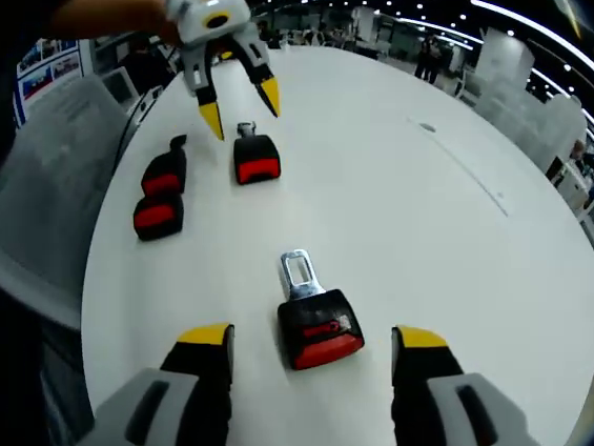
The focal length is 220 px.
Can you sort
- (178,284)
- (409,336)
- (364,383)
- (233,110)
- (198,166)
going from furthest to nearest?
(233,110), (198,166), (178,284), (364,383), (409,336)

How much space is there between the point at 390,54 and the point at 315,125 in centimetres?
593.2

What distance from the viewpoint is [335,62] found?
2.706 ft

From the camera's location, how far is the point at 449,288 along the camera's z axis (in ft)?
0.559

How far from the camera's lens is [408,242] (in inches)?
7.98

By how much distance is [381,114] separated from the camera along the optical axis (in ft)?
1.357

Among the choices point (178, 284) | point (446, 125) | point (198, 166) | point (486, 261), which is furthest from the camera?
point (446, 125)

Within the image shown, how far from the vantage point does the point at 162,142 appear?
0.311 metres

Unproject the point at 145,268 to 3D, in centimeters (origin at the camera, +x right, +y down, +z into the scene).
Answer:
(-14.2, 4.1, 16.9)

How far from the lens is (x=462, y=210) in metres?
0.240

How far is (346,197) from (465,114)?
780mm

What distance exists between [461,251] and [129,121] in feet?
2.021

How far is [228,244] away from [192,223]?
4.9 cm

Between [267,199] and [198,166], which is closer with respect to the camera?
[267,199]

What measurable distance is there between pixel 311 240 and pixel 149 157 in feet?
0.939

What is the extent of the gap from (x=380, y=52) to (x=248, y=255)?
236.28 inches

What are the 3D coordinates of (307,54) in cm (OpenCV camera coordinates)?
(5.2, -93.2, 96.5)

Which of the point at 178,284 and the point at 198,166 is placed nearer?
the point at 178,284

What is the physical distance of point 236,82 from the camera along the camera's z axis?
0.536 meters

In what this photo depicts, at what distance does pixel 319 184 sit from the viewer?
9.76 inches

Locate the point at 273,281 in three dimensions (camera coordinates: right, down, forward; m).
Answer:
(-0.019, 0.047, 0.173)

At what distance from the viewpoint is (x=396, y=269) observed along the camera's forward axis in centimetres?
18.3

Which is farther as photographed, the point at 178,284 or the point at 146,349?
the point at 178,284
